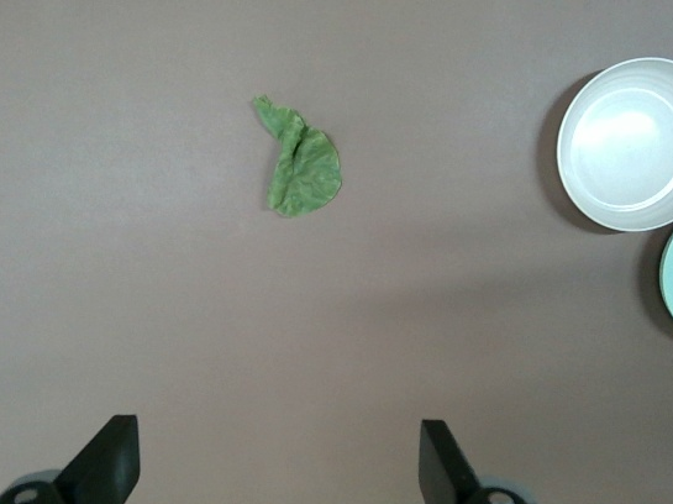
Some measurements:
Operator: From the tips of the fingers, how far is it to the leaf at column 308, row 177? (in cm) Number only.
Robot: 44.3
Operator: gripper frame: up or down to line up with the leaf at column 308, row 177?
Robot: up
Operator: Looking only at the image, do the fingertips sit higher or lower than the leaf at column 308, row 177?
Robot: lower
